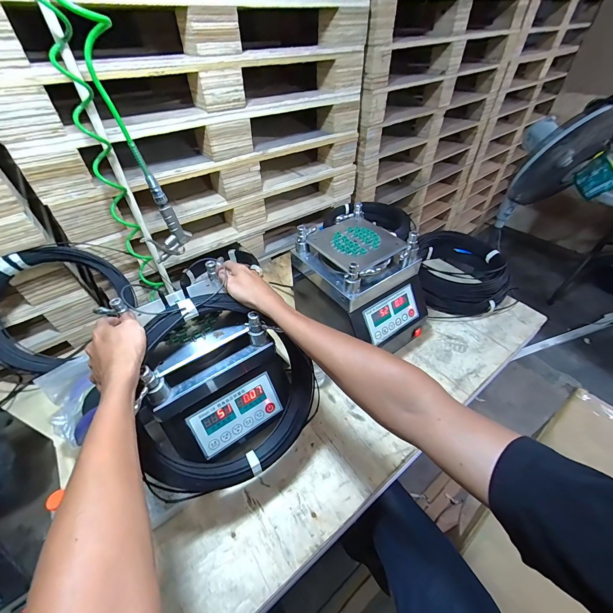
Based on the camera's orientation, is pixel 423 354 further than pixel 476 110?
No

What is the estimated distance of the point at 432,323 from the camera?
81.9cm

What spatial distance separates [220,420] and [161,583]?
26.3 cm

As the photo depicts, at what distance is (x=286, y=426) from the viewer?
0.521m

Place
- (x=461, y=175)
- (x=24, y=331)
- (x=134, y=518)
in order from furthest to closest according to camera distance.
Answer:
(x=461, y=175) > (x=24, y=331) > (x=134, y=518)

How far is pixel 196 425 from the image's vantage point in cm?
48.2

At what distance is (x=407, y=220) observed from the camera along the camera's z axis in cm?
105.6

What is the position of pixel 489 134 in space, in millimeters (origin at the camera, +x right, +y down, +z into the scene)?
(994, -934, 1594)

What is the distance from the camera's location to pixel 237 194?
37.43 inches

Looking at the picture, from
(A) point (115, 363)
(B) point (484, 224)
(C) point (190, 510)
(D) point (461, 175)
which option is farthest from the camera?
(B) point (484, 224)

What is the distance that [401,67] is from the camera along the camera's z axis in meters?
1.334

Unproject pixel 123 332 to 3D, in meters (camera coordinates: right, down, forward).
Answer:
(-0.251, 0.036, 0.402)

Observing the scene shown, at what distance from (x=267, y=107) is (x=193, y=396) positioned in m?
0.794

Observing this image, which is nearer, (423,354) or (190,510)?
(190,510)

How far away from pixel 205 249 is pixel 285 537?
81.7cm

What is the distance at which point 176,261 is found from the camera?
940 mm

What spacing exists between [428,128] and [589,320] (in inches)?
67.43

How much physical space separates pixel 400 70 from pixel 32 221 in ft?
5.067

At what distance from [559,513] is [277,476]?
0.474 m

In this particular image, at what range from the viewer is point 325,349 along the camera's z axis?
0.373 metres

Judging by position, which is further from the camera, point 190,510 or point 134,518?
point 190,510

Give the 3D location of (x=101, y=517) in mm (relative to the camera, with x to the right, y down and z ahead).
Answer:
(-155, 160, 221)

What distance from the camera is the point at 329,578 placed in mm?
1027
